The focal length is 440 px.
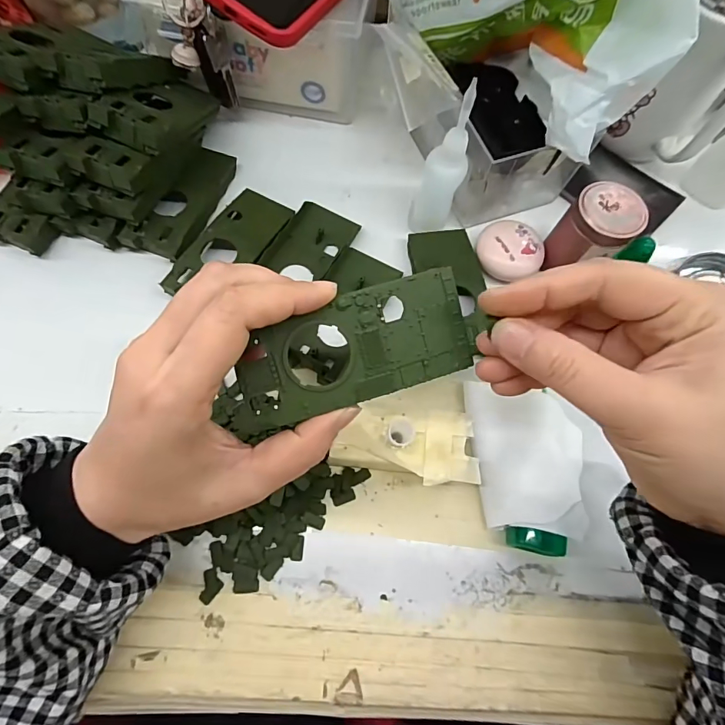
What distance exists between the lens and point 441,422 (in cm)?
26.1

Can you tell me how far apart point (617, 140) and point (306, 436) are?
37.3 centimetres

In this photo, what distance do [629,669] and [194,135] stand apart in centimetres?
44.3

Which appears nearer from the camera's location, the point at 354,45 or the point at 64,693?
the point at 64,693

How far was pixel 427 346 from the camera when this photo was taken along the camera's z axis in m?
0.19

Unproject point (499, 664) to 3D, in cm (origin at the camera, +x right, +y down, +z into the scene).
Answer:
(7.5, 16.7, 25.0)

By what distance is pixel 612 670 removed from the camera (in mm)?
253

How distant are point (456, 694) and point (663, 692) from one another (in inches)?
4.39

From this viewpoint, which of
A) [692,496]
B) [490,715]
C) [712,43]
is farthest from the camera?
[712,43]

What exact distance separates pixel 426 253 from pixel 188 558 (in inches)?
10.13

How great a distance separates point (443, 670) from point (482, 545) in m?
0.07

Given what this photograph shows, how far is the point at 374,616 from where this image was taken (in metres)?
0.25

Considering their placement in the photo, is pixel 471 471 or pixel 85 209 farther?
pixel 85 209

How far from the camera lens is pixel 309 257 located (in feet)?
1.08

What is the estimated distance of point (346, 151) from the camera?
14.77 inches

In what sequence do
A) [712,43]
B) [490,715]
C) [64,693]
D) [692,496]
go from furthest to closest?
[712,43]
[490,715]
[64,693]
[692,496]

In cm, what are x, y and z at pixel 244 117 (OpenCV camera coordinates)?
(-10.4, -21.5, 37.7)

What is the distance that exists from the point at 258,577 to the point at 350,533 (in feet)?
0.19

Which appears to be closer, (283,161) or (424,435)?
(424,435)

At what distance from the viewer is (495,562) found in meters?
0.27

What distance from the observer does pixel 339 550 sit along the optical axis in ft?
0.87

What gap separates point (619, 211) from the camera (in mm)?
287

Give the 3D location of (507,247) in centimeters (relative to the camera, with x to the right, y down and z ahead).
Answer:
(10.4, -8.3, 32.0)
